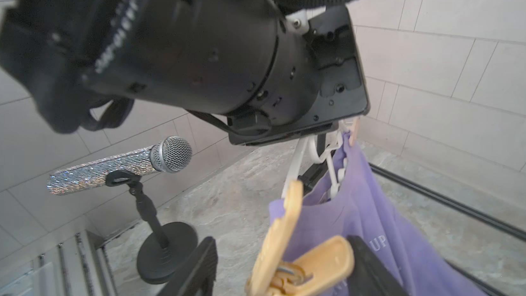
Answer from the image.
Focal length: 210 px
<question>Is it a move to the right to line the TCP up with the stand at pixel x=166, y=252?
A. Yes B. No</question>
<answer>B</answer>
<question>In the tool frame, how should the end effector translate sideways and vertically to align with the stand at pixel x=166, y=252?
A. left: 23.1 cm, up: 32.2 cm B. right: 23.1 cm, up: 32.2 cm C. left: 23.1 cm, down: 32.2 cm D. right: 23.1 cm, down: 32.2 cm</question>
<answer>C</answer>
